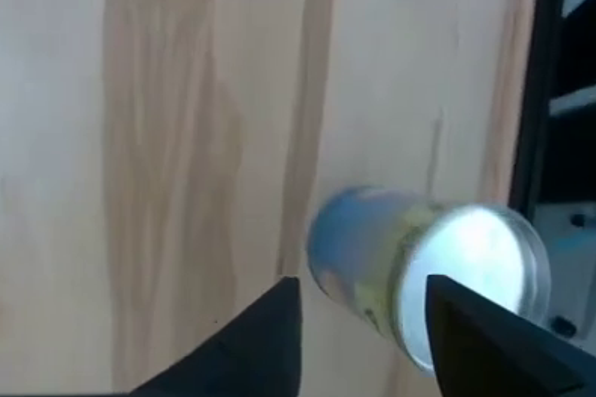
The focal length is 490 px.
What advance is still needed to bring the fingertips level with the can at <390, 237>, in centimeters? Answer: 8.0 cm
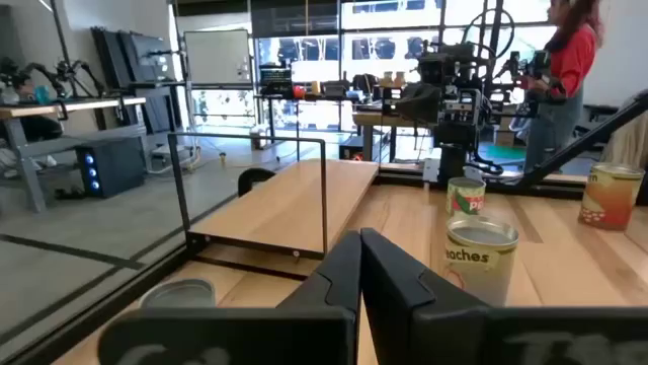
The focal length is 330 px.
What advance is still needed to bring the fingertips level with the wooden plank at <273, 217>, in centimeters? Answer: 34.8 cm
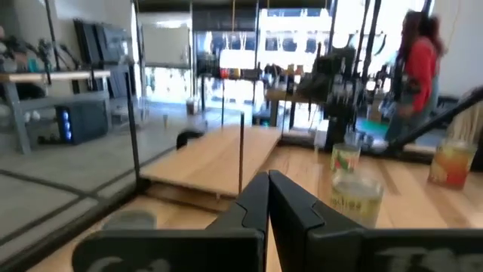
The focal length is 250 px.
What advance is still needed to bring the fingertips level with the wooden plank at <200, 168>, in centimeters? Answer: 33.4 cm
